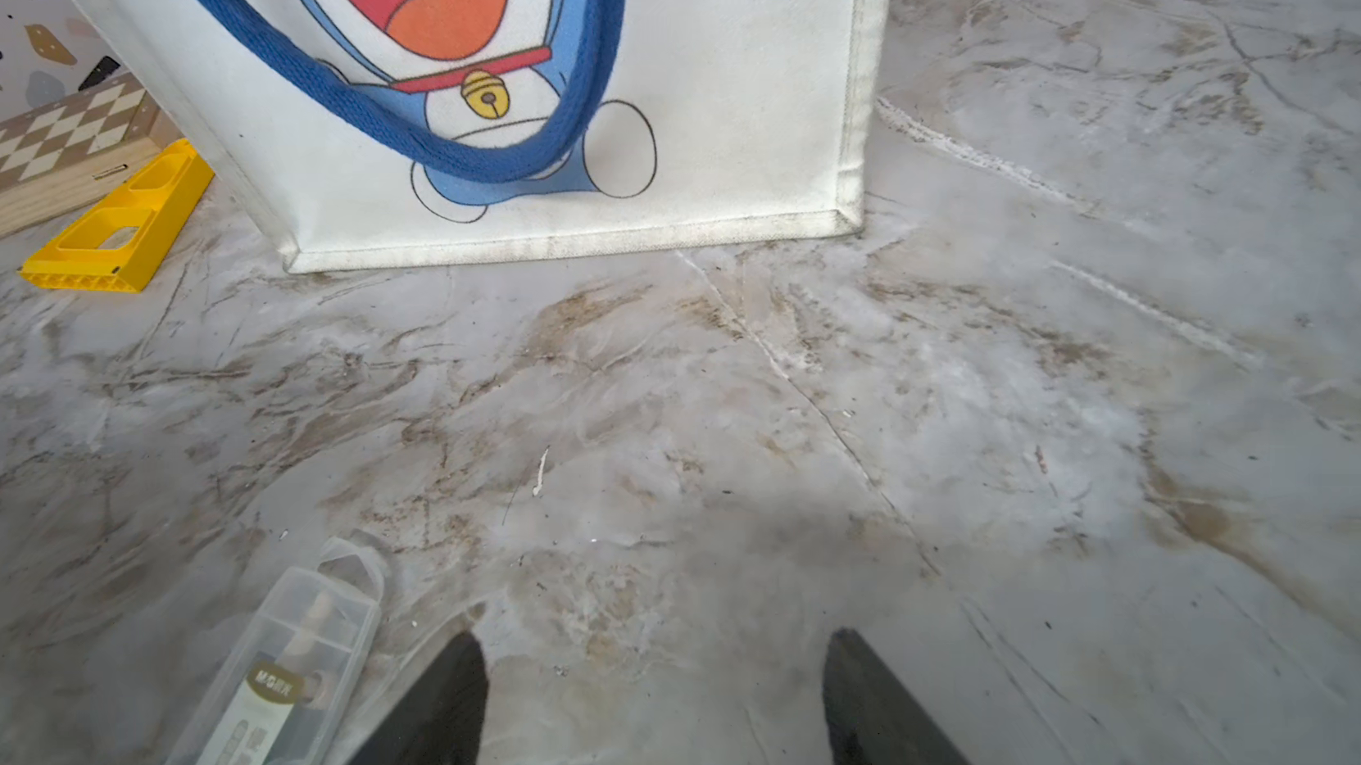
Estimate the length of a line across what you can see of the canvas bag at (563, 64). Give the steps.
Physical span ≈ 31.0 cm
Edges: (127, 64), (877, 64)
Apparent span = 877 - 127 = 750 px
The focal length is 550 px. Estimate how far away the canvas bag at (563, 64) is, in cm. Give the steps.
Distance = focal length × physical span / apparent span = 550 × 31.0 / 750 = 22.7 cm
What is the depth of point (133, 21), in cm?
22.6
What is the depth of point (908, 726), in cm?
7.1
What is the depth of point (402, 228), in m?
0.298
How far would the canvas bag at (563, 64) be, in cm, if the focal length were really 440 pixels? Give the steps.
Distance = focal length × physical span / apparent span = 440 × 31.0 / 750 = 18.2 cm
